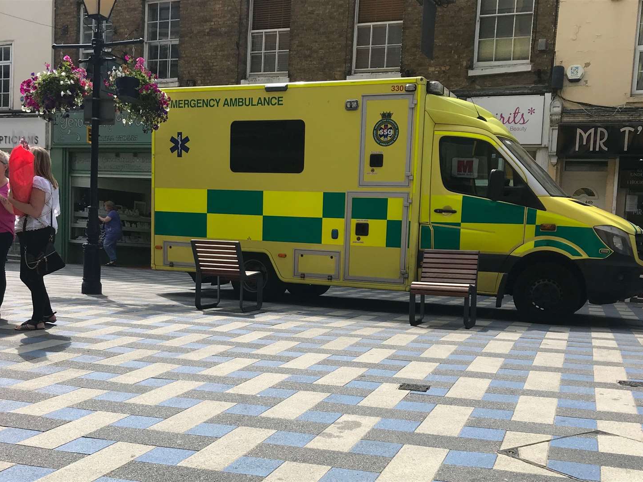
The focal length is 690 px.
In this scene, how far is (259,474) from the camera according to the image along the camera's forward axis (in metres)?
3.26

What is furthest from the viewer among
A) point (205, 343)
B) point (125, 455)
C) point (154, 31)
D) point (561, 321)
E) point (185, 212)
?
point (154, 31)

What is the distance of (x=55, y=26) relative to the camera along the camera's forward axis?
723 inches

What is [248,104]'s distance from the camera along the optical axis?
10.2 meters

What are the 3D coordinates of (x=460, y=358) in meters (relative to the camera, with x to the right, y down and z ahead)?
(1.22, 1.04, 6.08)

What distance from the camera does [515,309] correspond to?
1054cm

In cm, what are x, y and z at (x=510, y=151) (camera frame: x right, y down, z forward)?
(248, -118, 907)

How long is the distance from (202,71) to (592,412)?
45.4ft

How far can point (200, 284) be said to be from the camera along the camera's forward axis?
882 centimetres

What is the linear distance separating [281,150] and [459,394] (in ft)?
19.3

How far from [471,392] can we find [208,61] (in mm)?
13202

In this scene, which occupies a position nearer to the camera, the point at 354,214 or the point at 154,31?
the point at 354,214

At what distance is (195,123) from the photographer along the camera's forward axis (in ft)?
34.7

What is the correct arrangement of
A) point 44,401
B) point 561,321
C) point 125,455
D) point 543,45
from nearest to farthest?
1. point 125,455
2. point 44,401
3. point 561,321
4. point 543,45

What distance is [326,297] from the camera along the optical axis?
11.5 metres

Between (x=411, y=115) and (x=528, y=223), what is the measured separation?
2072 millimetres

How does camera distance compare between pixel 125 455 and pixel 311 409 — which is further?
pixel 311 409

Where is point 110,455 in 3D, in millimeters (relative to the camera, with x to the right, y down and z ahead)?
(-1057, 1075, 3448)

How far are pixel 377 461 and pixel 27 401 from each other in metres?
2.29

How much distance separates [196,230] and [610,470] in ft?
26.1

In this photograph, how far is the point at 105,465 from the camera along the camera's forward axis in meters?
3.31

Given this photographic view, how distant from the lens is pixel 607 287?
8447 millimetres

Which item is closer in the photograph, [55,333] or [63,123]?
[55,333]
